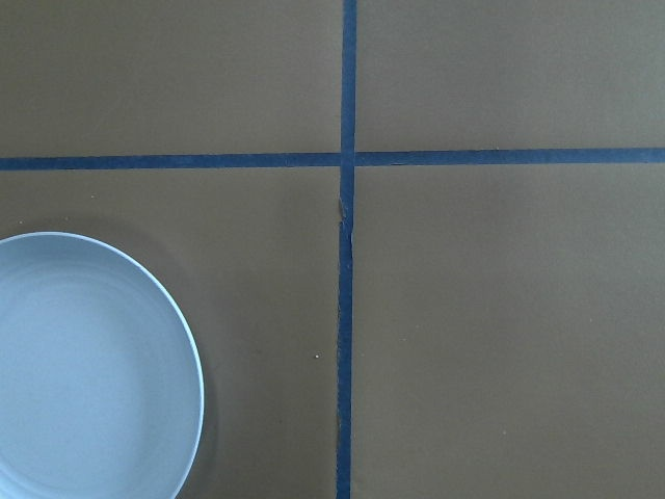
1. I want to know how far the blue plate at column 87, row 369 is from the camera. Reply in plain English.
Approximately 35.7 cm.
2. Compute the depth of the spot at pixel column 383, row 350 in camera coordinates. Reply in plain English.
34.0 cm.
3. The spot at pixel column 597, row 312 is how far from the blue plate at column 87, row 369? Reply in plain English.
Around 36.7 cm, point to point.
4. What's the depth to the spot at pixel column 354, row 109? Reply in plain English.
Estimated at 34.7 cm.
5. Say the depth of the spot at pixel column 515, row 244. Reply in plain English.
33.4 cm from the camera.
